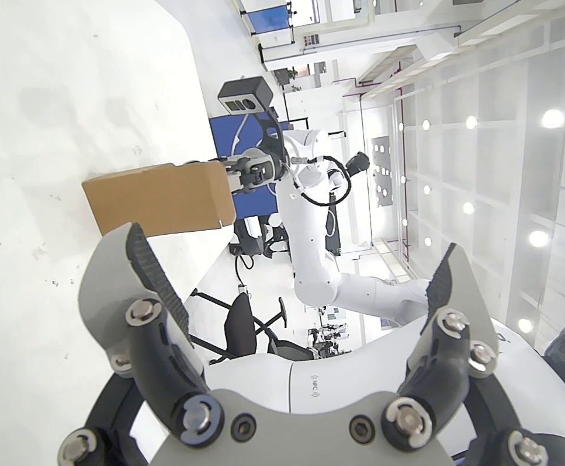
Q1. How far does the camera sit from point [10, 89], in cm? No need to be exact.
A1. 27 cm.

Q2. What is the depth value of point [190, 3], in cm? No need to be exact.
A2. 300 cm.

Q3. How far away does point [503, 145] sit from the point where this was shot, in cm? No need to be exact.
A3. 455 cm.

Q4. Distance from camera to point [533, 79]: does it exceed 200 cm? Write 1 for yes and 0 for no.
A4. 1

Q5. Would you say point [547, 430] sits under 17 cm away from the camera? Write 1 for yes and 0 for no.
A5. 0

